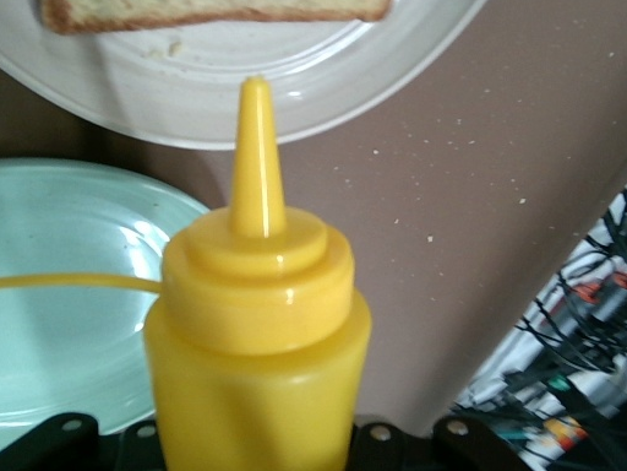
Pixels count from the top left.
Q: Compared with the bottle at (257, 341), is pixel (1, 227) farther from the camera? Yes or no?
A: yes
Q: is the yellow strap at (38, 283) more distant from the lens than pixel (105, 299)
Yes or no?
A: no
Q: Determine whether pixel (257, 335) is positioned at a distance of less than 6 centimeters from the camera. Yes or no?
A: no
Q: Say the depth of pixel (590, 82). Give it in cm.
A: 30.9 centimeters
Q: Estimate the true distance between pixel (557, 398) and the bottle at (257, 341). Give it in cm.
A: 94.9 centimeters
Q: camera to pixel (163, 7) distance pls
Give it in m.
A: 0.144 meters
